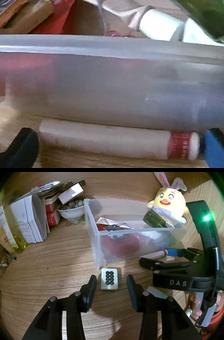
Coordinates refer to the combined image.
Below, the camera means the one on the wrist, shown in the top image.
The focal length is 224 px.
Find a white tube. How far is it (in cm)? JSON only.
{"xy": [119, 142], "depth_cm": 10.7}
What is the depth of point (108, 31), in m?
0.151
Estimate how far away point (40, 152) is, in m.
0.118
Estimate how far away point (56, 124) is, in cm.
11.6
